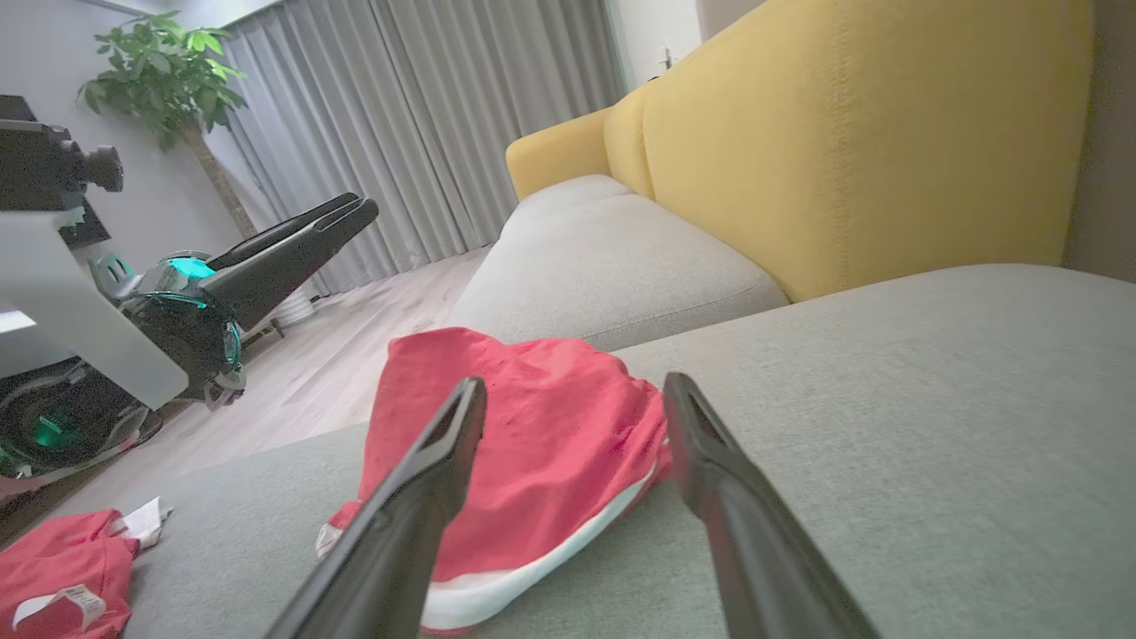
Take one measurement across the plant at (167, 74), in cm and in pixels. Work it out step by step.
Real span: about 62.5 cm
Endpoints: (146, 128), (186, 29)
Apparent span = sqrt((186 - 146)^2 + (128 - 29)^2) = 107 px
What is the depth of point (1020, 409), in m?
0.22
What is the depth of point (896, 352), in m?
0.29
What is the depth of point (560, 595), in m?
0.21
